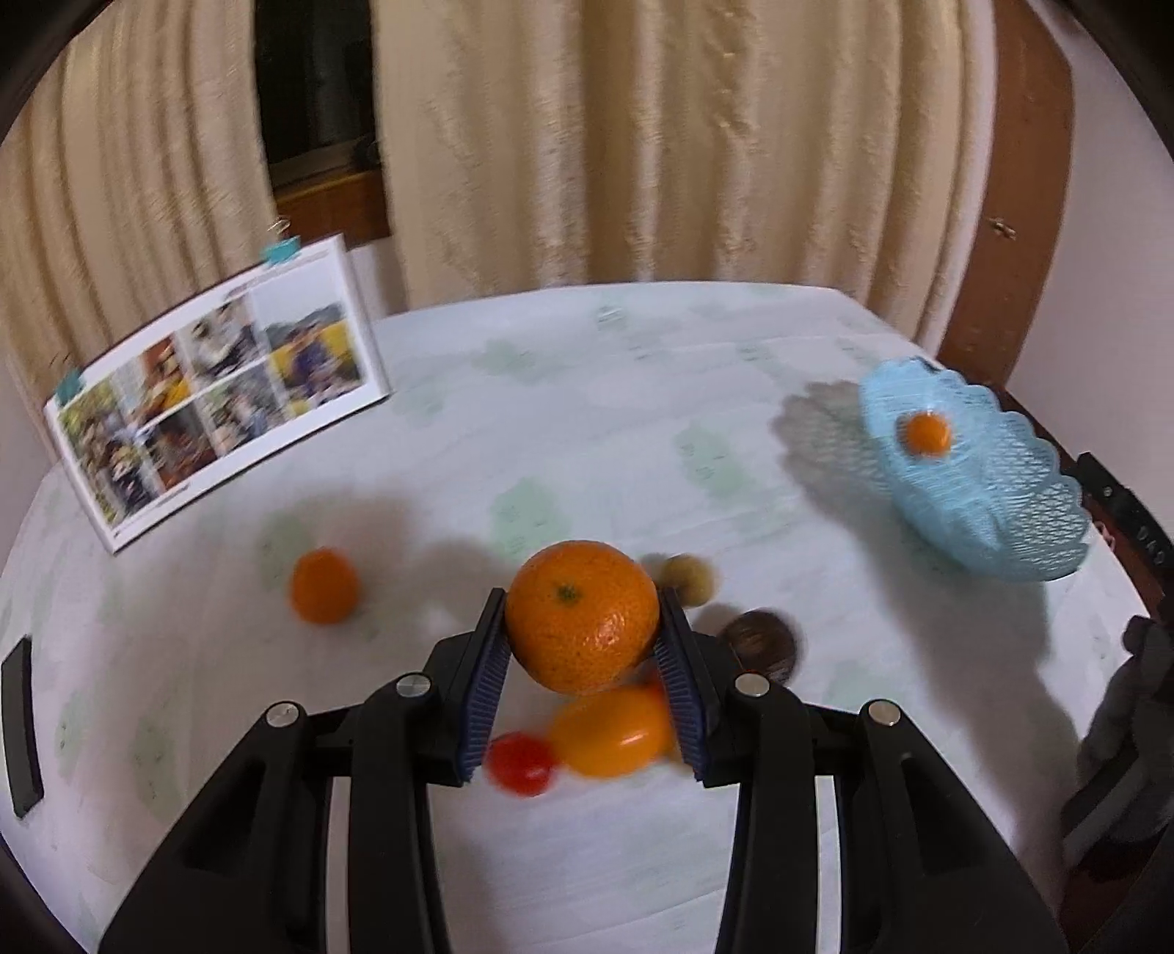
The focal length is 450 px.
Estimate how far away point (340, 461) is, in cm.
28.7
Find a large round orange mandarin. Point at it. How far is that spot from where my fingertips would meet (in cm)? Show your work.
Where the fingertips would meet: pixel (581, 602), depth ≈ 13.1 cm
Large round orange mandarin: pixel (582, 616), depth ≈ 9.7 cm
Ahead = object depth − fingertip depth = 9.7 − 13.1 = -3.4 cm
Right of the fingertips ≈ 0.0 cm
Down from the fingertips ≈ -0.5 cm
Total distance = √(ahead² + right² + down²) = √((-3.4)² + 0.0² + (-0.5)²) = 3.4 cm
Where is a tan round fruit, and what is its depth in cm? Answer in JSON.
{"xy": [688, 577], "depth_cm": 19.9}
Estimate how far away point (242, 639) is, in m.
0.19
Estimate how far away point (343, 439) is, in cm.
30.3
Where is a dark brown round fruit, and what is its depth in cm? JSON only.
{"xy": [759, 643], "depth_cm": 17.0}
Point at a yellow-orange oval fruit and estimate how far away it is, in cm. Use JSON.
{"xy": [614, 730], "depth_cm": 14.0}
